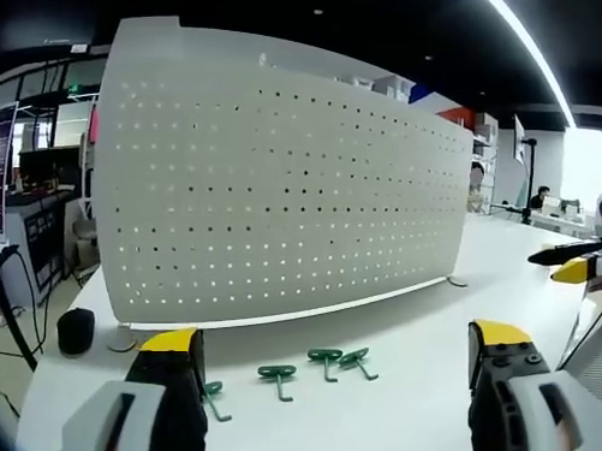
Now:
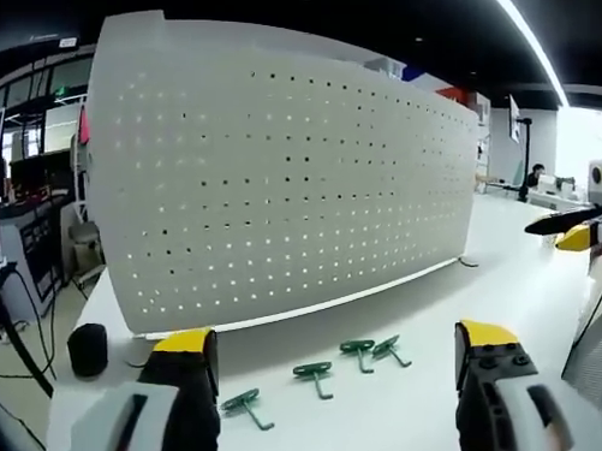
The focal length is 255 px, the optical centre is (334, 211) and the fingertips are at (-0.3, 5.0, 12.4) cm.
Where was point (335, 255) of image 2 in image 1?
[314, 266]
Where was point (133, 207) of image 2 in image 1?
[129, 205]
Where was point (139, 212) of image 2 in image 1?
[134, 210]
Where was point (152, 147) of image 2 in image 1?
[152, 152]
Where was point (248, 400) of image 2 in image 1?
[210, 392]
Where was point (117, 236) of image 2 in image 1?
[111, 230]
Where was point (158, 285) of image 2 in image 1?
[144, 279]
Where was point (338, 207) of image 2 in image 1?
[326, 219]
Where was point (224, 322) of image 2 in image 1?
[202, 320]
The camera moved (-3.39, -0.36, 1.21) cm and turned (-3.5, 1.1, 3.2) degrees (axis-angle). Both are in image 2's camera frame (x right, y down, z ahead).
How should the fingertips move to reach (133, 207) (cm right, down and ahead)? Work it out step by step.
In image 1: (129, 205)
Lens distortion: too large to triangulate
Depth ≈ 21.9 cm
Right of the camera ≈ -22.3 cm
Down from the camera ≈ -0.5 cm
Offset = (right, down, depth) - fingertips = (-22.3, -0.5, 21.9) - (-0.3, 5.0, 12.4) = (-22.0, -5.5, 9.5) cm
Between the fingers? no
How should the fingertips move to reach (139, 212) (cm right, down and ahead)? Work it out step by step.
In image 1: (134, 210)
Lens distortion: too large to triangulate
Depth ≈ 22.4 cm
Right of the camera ≈ -21.7 cm
Down from the camera ≈ 0.1 cm
Offset = (right, down, depth) - fingertips = (-21.7, 0.1, 22.4) - (-0.3, 5.0, 12.4) = (-21.4, -4.9, 10.0) cm
Between the fingers? no
